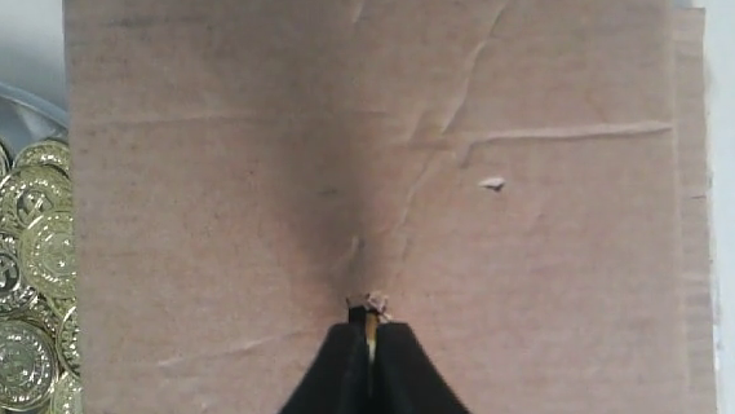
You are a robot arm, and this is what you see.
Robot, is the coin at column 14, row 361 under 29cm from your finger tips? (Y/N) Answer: Y
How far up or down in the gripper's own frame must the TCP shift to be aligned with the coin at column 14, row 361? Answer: down by 7.0cm
